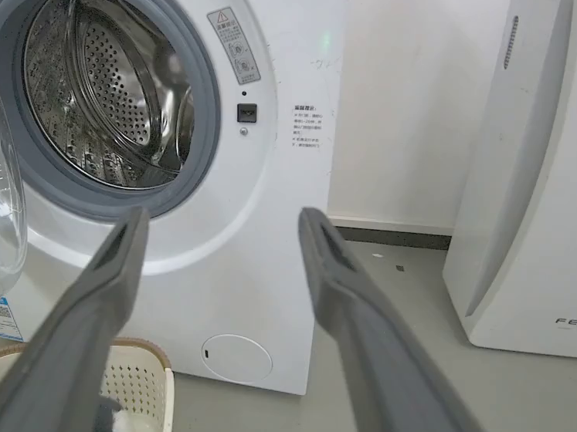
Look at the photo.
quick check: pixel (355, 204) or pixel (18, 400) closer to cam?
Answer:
For pixel (355, 204) versus pixel (18, 400), closer to the camera is pixel (18, 400).
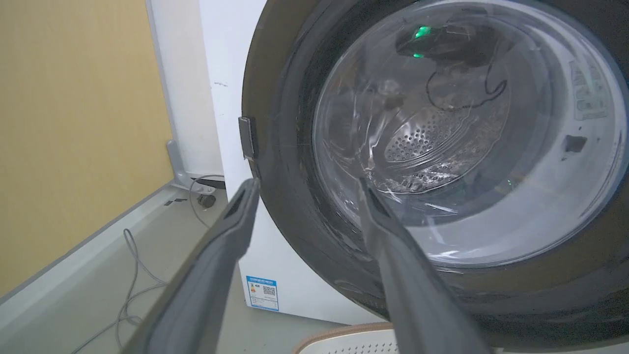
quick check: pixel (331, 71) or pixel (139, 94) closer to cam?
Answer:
For pixel (331, 71) versus pixel (139, 94), closer to the camera is pixel (331, 71).
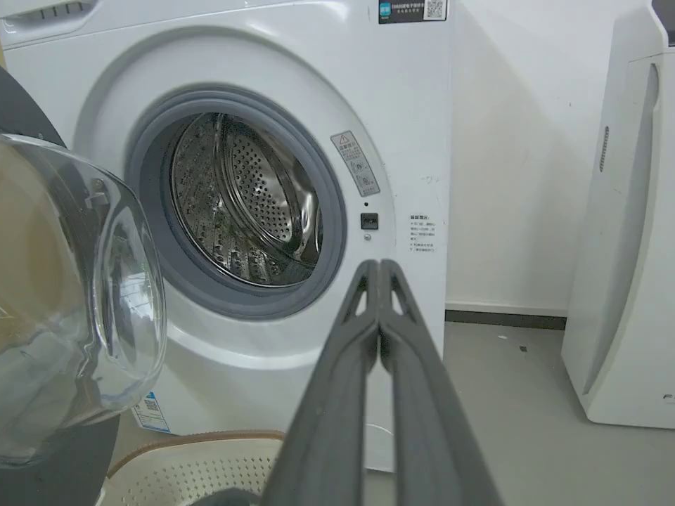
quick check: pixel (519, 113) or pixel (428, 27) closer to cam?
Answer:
For pixel (519, 113) versus pixel (428, 27), closer to the camera is pixel (428, 27).
